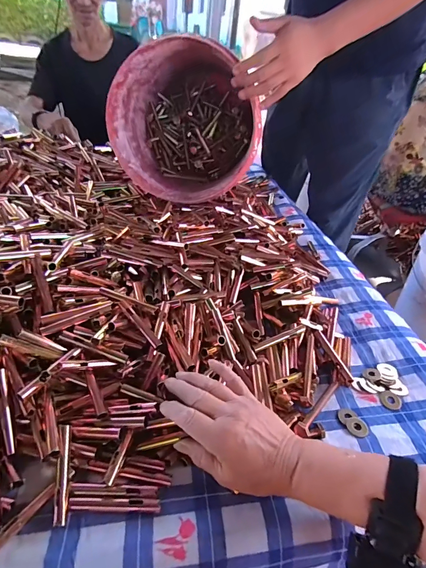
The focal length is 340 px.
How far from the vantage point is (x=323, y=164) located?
87.6cm

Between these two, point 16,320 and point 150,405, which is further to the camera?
point 16,320

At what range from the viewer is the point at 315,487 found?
296mm

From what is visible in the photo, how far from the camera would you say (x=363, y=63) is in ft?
2.21

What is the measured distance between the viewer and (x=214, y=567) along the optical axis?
298 mm

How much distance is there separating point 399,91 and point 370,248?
1.02 meters

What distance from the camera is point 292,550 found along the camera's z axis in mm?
315

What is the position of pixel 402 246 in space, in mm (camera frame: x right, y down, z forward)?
(936, -184, 1678)

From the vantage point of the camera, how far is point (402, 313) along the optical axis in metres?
1.27

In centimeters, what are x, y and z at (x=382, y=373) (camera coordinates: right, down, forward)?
(23.3, 12.3, 46.9)

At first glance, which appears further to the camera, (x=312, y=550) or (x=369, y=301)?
(x=369, y=301)

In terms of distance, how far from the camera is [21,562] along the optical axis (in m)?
0.28

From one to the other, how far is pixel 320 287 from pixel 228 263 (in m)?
0.18

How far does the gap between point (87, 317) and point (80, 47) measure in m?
1.16

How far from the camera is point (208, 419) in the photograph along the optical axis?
1.052 ft

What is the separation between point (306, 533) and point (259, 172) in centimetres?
92.1

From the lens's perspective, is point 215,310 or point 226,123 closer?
point 215,310

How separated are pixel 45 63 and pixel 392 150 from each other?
1337 millimetres

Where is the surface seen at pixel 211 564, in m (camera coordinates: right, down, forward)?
(-0.001, 0.246, 0.298)

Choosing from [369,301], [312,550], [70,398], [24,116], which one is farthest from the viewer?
[24,116]

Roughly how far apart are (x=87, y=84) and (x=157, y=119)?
623 millimetres

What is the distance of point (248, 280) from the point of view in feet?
1.83

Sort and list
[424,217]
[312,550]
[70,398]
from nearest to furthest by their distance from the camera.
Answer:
1. [312,550]
2. [70,398]
3. [424,217]
